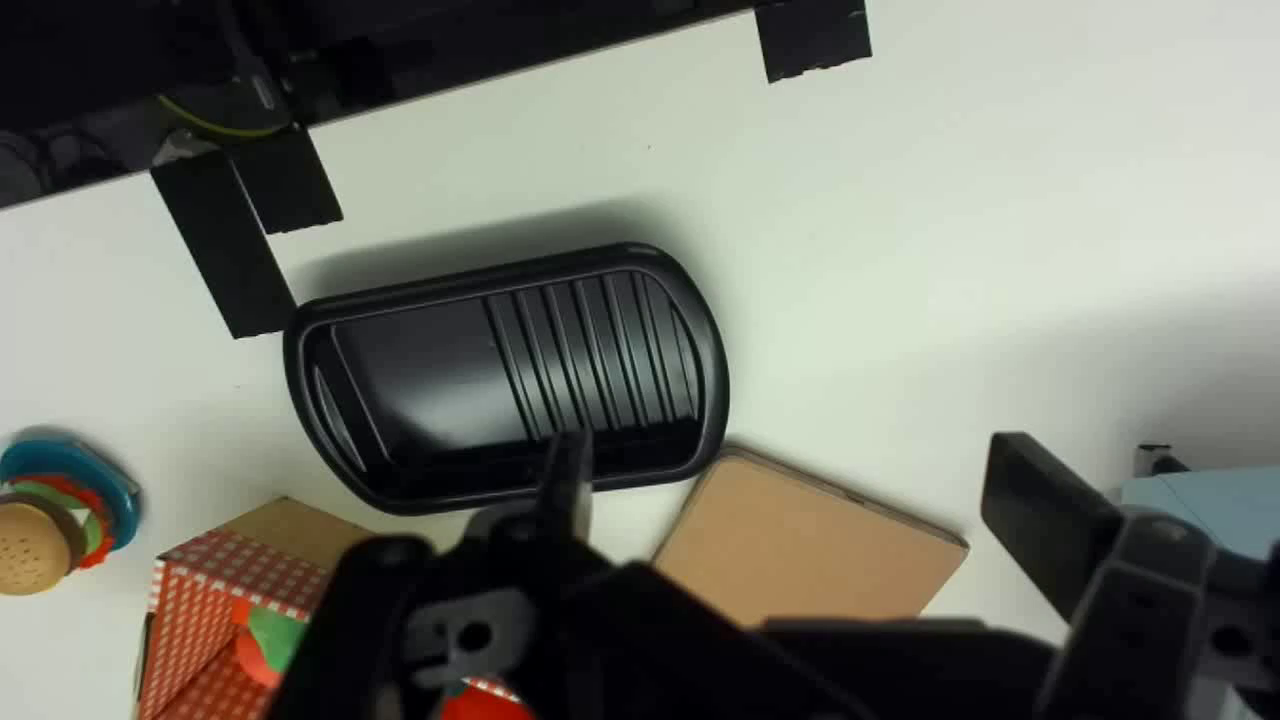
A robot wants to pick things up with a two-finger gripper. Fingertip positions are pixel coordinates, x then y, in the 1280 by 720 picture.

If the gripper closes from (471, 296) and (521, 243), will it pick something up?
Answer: No

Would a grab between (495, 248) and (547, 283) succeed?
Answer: No

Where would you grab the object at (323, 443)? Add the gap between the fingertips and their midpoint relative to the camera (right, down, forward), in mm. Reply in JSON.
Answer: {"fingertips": [[491, 231], [499, 307]], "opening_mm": 46, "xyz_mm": [-83, -53, 418]}

